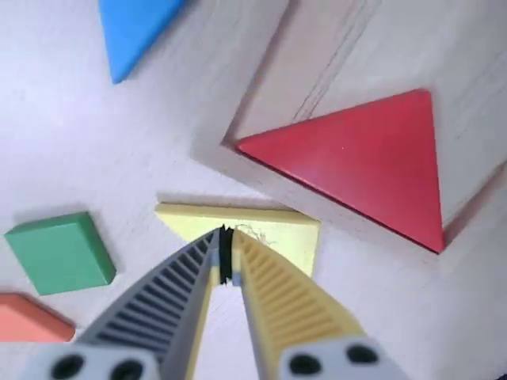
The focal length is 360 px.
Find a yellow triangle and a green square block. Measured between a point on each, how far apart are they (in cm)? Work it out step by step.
Yellow triangle: at (289, 233), depth ≈ 15.0 cm
Green square block: at (60, 251), depth ≈ 15.3 cm
Gap across the image ≈ 9.7 cm
Depth gap = 15.3 − 15.0 = 0.3 cm
Total distance = √(gap across the image² + depth gap²) = √(9.7² + 0.3²) = 9.7 cm
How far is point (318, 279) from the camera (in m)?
0.17
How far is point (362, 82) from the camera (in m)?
0.13
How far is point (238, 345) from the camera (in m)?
0.18
